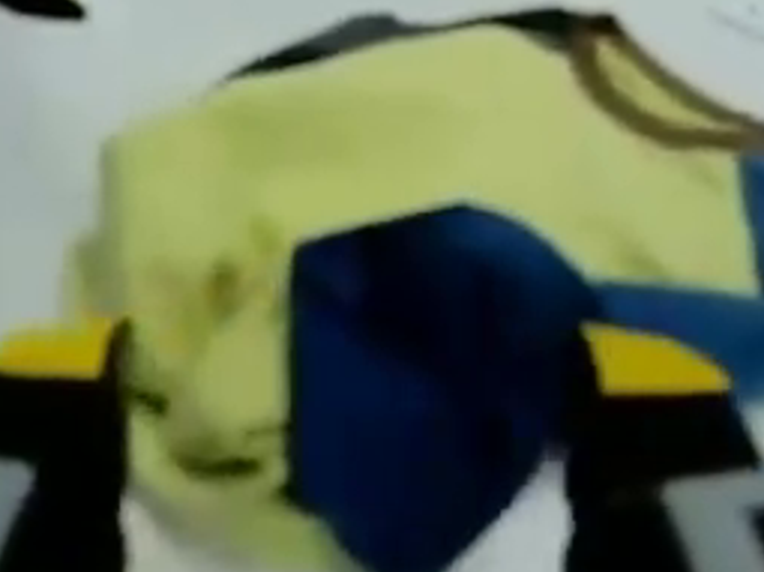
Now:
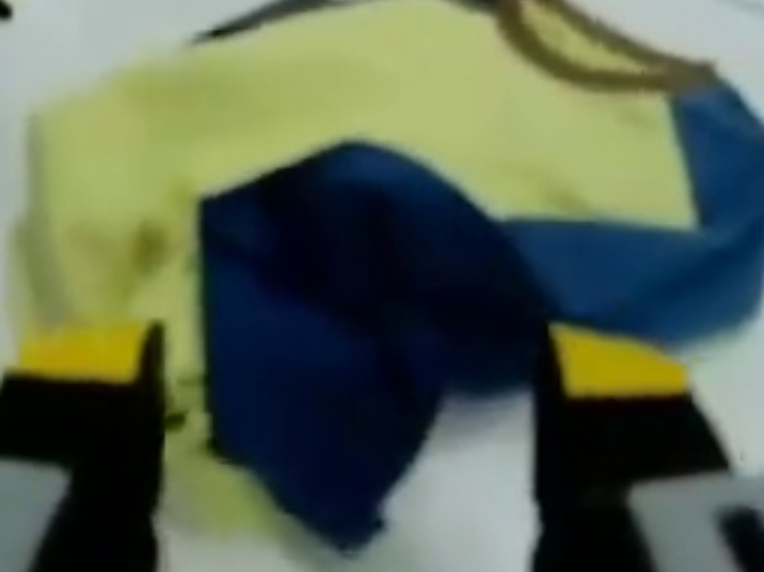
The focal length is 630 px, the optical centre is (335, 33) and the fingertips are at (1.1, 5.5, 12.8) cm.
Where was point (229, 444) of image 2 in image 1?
[306, 494]
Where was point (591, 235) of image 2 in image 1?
[664, 299]
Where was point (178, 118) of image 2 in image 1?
[260, 148]
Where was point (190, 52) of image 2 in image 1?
[272, 77]
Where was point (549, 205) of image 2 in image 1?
[625, 266]
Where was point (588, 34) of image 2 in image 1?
[661, 85]
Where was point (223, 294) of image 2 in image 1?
[312, 346]
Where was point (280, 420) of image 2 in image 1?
[357, 472]
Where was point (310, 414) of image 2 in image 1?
[397, 472]
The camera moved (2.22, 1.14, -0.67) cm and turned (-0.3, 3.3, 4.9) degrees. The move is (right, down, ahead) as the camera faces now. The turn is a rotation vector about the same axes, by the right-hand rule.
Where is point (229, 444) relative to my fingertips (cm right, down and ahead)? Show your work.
In image 1: (306, 494)
Lens distortion: too large to triangulate
Depth ≈ 13.4 cm
Right of the camera ≈ -2.7 cm
Down from the camera ≈ 10.5 cm
From the fingertips = (right, down, depth) − fingertips = (-2.7, 10.5, 13.4) − (1.1, 5.5, 12.8) = (-3.8, 5.0, 0.6) cm
Between the fingers? no
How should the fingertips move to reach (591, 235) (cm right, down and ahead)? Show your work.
In image 1: (664, 299)
Lens distortion: too large to triangulate
Depth ≈ 18.3 cm
Right of the camera ≈ 8.2 cm
Down from the camera ≈ 6.5 cm
From the fingertips = (right, down, depth) − fingertips = (8.2, 6.5, 18.3) − (1.1, 5.5, 12.8) = (7.1, 1.0, 5.5) cm
Between the fingers? no
